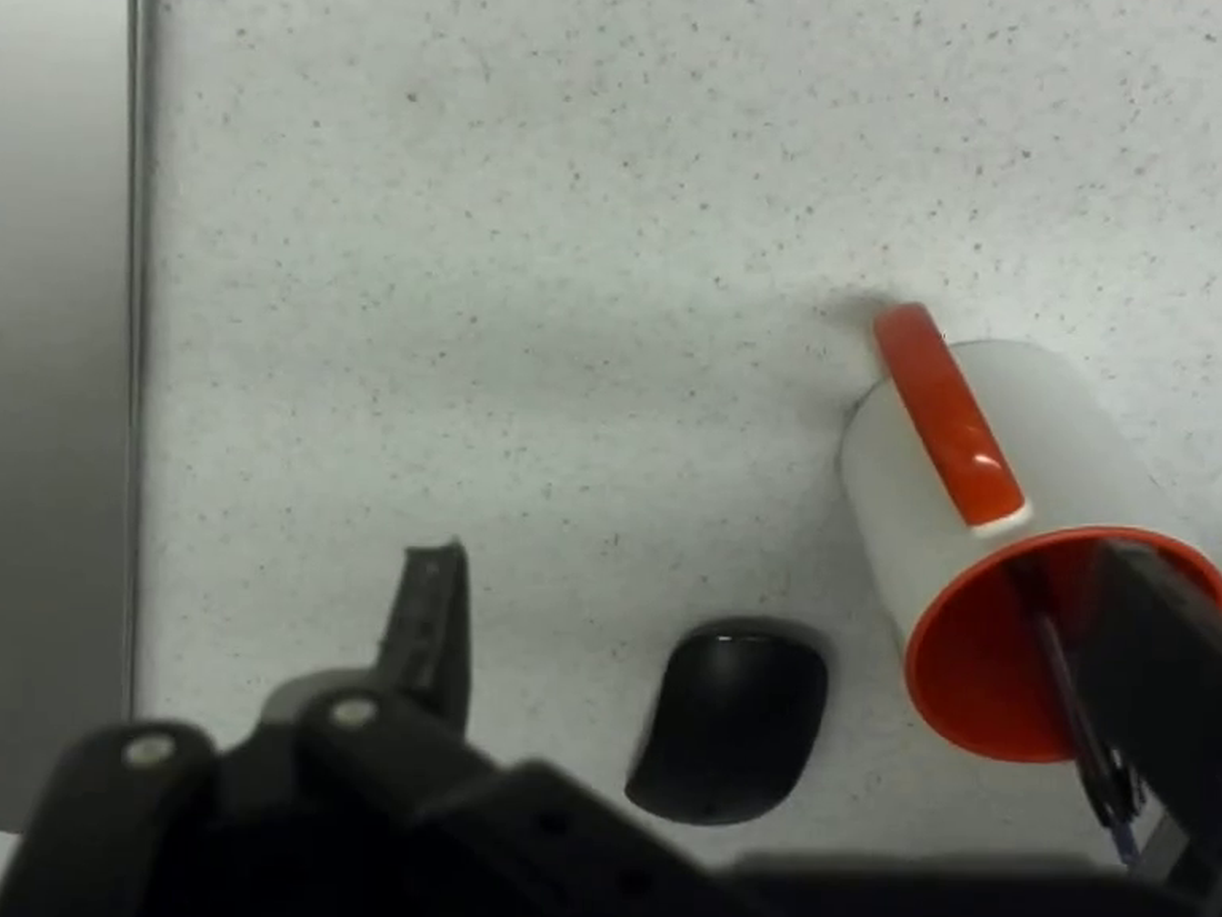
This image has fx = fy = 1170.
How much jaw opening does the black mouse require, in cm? 6.2 cm
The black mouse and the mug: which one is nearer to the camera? The mug
